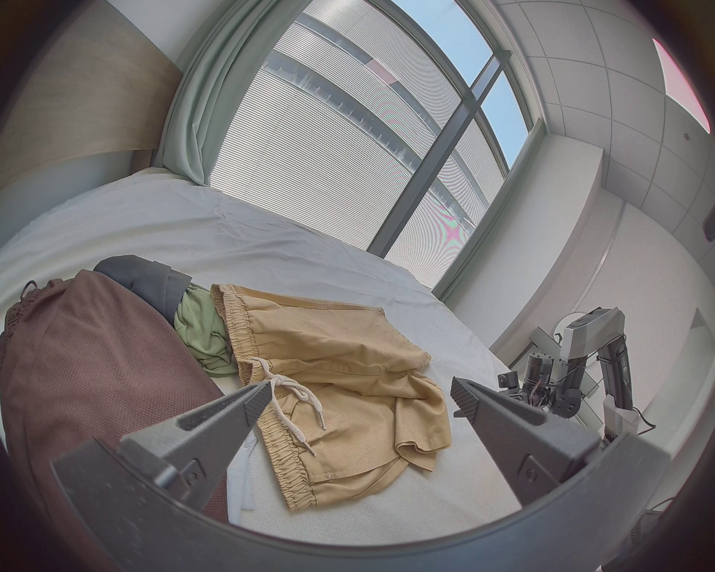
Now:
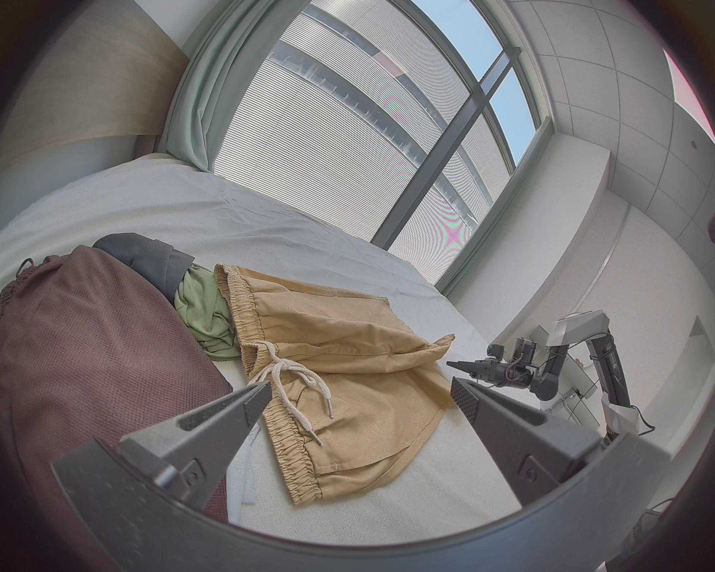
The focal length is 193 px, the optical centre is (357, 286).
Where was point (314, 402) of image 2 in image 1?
[307, 415]
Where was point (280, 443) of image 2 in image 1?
[276, 454]
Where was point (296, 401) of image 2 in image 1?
[290, 414]
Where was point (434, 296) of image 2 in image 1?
[431, 302]
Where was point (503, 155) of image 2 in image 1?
[496, 158]
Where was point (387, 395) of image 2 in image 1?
[380, 406]
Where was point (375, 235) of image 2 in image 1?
[372, 242]
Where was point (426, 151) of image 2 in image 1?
[420, 156]
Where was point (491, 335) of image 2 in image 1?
[490, 338]
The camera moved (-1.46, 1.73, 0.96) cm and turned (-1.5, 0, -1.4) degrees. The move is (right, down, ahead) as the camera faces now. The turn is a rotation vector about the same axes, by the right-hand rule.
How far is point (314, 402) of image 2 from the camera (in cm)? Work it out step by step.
Same point in image 1: (307, 415)
Lens distortion: too large to triangulate
Estimated depth ≈ 19.4 cm
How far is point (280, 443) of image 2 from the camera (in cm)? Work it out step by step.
Same point in image 1: (276, 454)
Lens distortion: too large to triangulate
Estimated depth ≈ 14.6 cm
